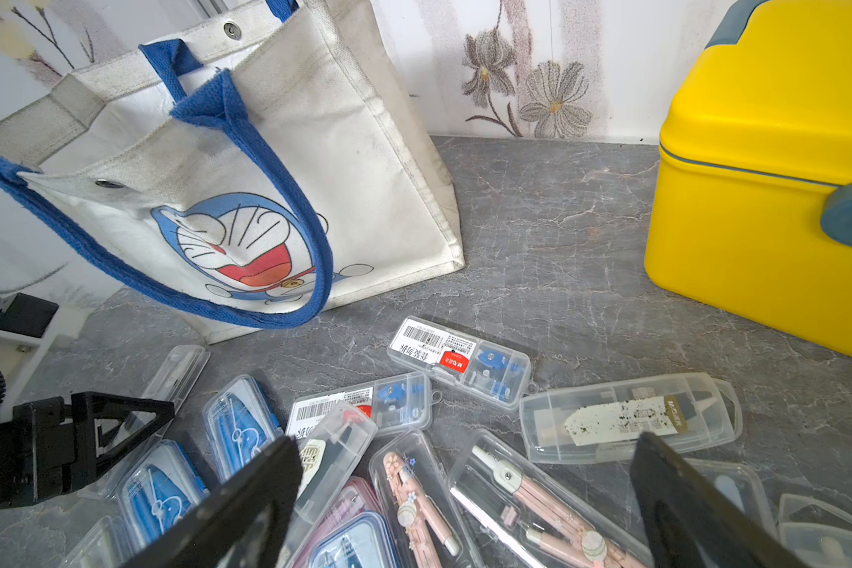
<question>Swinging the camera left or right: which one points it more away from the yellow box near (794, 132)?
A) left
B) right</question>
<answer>A</answer>
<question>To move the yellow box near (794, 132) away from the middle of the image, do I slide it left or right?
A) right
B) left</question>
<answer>A</answer>
